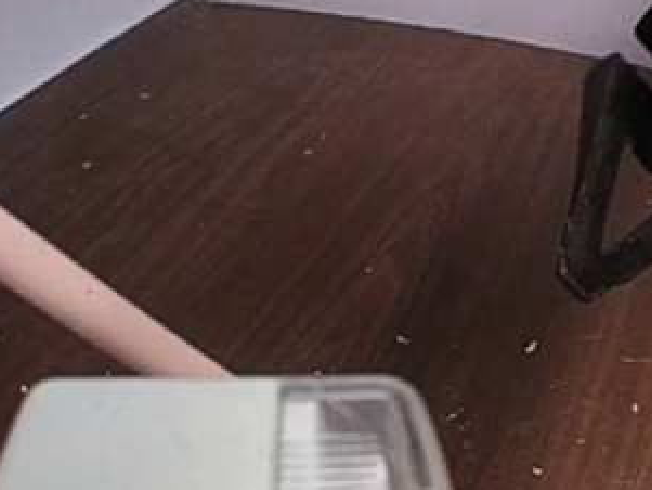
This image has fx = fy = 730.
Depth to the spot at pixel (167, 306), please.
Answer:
0.415 metres
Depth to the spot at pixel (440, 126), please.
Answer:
0.548 metres
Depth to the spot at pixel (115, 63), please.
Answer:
0.693 metres
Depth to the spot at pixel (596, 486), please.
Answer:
0.305 metres
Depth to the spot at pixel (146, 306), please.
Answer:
0.416 metres
